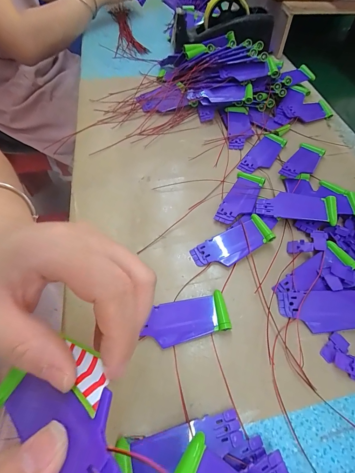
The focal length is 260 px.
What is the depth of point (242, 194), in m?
0.32
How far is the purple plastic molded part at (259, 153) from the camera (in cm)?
37.9
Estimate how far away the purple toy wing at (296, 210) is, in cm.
30.9
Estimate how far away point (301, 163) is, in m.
0.36
